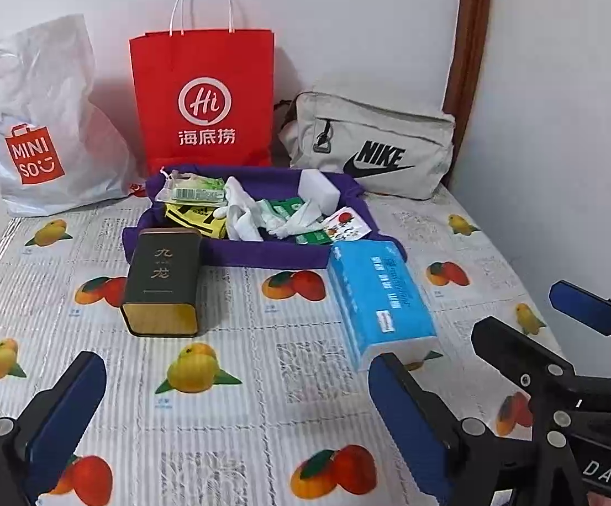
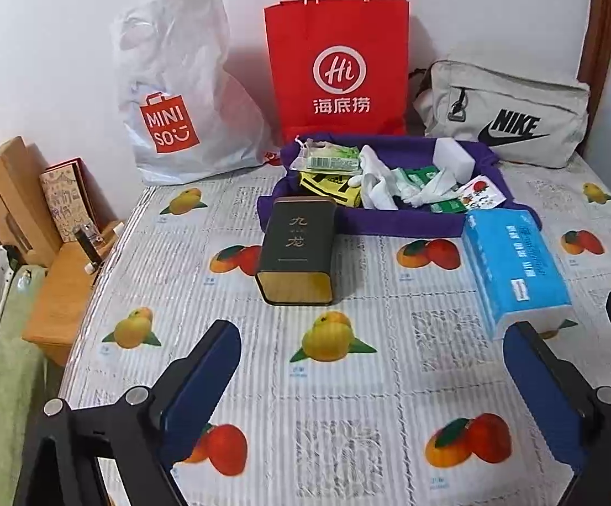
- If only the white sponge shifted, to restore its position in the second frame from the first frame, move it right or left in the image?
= right
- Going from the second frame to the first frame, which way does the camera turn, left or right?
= right
